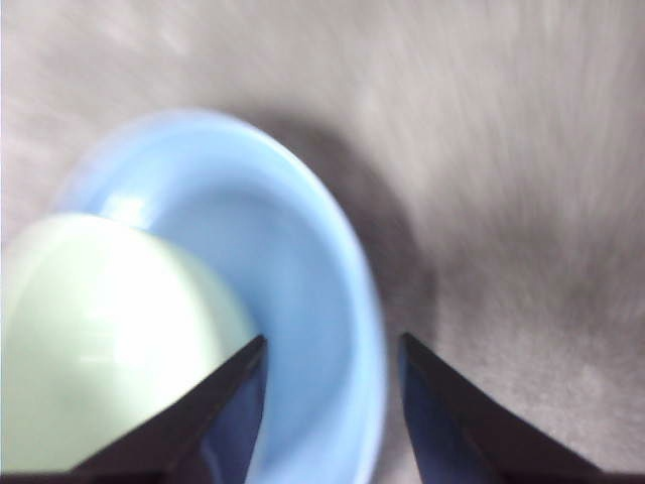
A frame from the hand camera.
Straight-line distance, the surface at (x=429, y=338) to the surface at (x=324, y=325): 4.1 cm.
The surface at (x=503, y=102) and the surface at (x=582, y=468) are 12.7 cm apart.
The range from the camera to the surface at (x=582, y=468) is 6.6 cm.
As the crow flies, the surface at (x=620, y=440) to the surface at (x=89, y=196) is 26.8 cm.
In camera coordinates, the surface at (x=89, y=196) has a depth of 25.9 cm.
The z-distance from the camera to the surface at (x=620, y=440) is 13.2 cm.
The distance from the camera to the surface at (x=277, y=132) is 20.7 cm.
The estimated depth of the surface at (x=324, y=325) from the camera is 17.7 cm.
